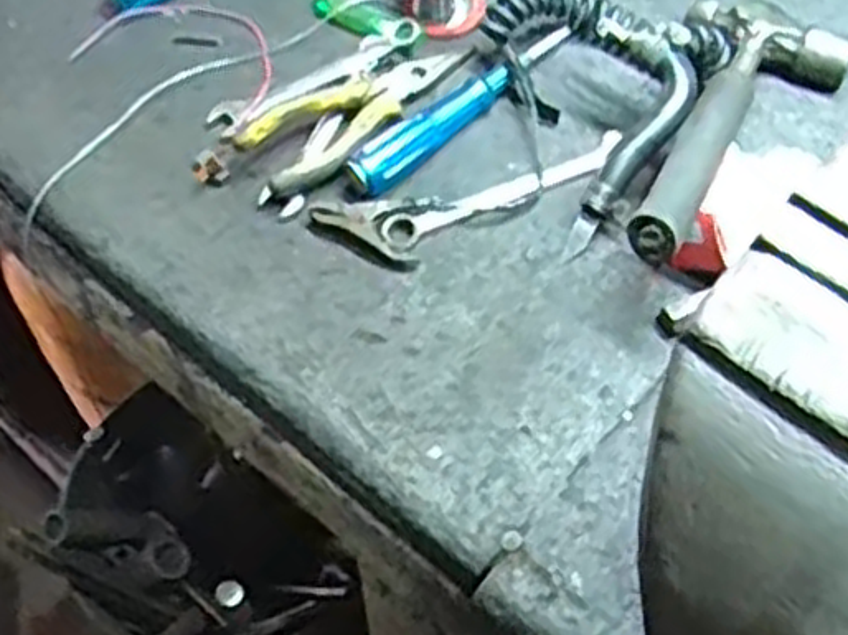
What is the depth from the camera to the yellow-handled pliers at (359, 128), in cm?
66.1
